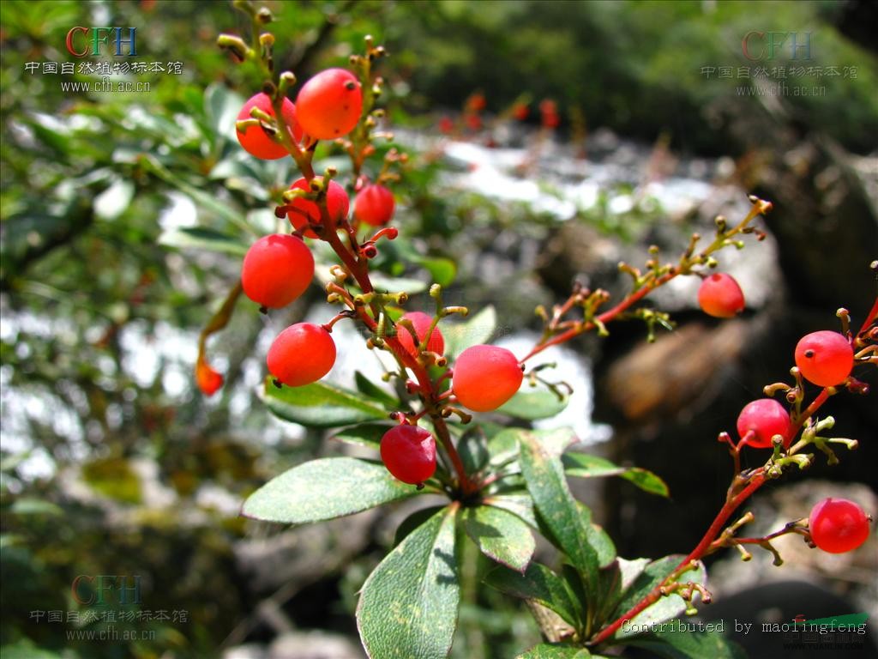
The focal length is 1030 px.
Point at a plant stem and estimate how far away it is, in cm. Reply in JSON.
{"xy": [707, 536], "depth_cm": 12.8}
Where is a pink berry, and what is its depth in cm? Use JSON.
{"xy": [277, 269], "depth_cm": 12.1}
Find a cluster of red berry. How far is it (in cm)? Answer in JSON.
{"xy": [297, 269], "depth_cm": 12.2}
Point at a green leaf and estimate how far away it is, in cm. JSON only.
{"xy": [324, 491], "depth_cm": 13.8}
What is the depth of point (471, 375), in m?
0.12
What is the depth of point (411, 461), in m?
0.12
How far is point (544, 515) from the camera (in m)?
0.13
